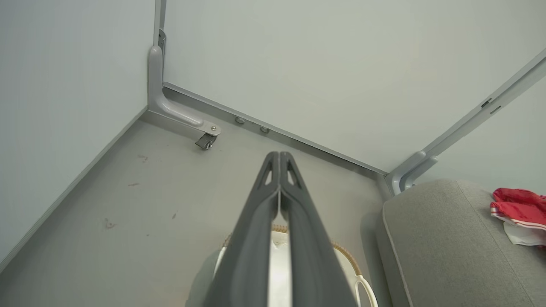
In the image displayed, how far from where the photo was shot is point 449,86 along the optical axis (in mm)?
601

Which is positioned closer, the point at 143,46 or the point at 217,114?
the point at 143,46

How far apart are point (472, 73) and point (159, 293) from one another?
0.953 meters

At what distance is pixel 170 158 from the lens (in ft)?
1.920

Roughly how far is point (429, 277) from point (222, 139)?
669 mm

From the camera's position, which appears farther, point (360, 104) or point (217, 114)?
point (217, 114)

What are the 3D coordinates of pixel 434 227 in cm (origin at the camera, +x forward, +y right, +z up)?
(47.4, 37.8, -19.2)

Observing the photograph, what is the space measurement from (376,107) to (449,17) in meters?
0.282

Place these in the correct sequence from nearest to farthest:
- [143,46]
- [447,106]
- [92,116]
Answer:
[92,116]
[143,46]
[447,106]

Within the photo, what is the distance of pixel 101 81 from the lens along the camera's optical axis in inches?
13.57

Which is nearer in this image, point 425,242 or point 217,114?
point 425,242

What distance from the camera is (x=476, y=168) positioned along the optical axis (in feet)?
2.673

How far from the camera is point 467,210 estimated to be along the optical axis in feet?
1.466

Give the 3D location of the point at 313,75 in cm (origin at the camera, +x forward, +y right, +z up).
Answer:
(61.4, 11.8, 21.1)

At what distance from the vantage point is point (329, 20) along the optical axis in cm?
51.3

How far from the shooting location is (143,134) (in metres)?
0.602

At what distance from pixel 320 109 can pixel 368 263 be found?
50.4 cm

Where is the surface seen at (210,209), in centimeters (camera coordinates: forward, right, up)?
(54.0, -16.4, -16.4)

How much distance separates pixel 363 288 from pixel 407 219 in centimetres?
24.3

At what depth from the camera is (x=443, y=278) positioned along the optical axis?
41.5 cm

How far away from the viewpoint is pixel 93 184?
46.0 cm

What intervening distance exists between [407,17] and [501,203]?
47.2 cm

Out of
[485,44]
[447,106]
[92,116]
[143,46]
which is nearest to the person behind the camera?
[92,116]
